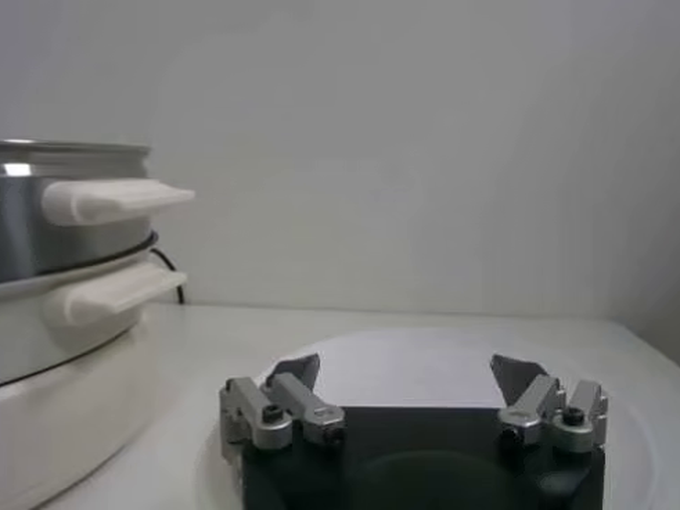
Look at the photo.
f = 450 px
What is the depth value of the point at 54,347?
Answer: ~291 mm
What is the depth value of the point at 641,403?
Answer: ~409 mm
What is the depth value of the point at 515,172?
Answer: ~602 mm
